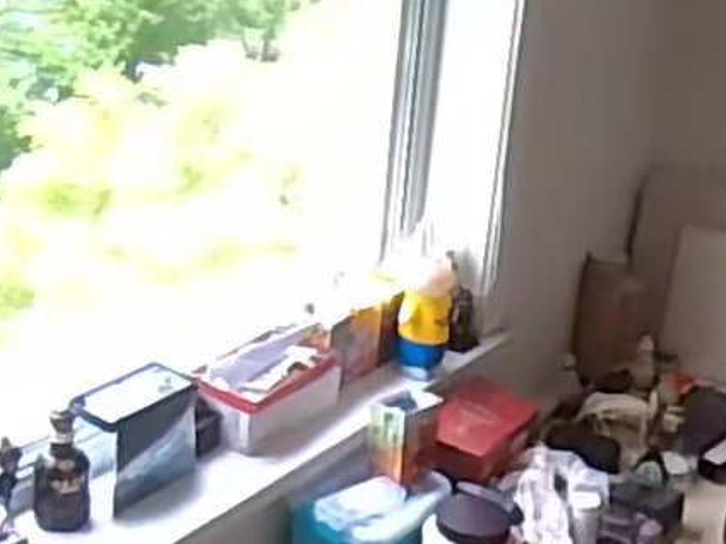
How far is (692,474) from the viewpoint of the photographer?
170.8 centimetres

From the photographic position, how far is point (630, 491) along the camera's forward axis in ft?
5.117

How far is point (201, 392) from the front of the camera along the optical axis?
1247mm

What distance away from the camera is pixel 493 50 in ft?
5.056

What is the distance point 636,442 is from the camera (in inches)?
69.85

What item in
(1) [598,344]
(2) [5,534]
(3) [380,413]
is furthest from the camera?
(1) [598,344]

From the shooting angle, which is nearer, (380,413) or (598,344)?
(380,413)

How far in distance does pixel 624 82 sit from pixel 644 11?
0.458ft

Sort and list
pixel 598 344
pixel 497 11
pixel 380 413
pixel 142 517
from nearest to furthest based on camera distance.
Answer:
1. pixel 142 517
2. pixel 380 413
3. pixel 497 11
4. pixel 598 344

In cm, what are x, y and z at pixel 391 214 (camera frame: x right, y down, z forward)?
(4.2, -8.9, 165.2)

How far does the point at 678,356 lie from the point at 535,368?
0.325m

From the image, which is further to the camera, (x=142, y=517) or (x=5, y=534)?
(x=142, y=517)

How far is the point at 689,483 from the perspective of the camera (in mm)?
1694

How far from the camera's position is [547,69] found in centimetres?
197.3

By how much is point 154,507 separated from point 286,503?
0.192 metres

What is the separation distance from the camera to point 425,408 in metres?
1.355

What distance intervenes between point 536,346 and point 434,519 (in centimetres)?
71.1

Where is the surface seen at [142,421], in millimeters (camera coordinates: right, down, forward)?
(-238, 162, 1144)

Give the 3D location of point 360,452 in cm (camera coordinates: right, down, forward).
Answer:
(-0.6, 22.2, 134.2)

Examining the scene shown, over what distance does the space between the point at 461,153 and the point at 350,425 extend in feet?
1.575

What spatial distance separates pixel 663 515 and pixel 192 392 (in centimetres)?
70.4

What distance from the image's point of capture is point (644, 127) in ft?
6.966

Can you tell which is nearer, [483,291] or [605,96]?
[483,291]
